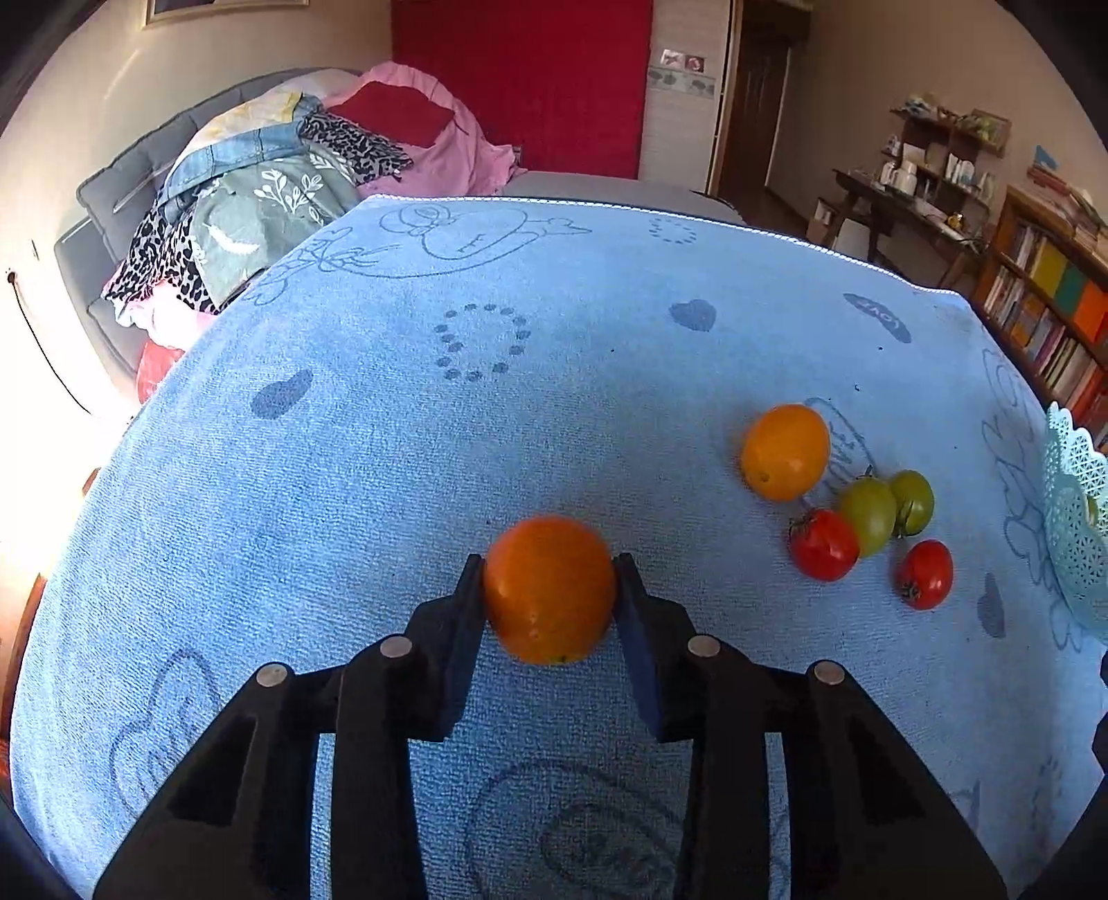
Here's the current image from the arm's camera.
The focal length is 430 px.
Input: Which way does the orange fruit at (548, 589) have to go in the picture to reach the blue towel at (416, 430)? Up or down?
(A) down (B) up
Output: (B)
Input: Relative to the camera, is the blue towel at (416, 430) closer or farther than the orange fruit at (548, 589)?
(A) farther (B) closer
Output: (A)
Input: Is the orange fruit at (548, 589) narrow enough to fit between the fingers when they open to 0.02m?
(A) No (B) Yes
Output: (A)
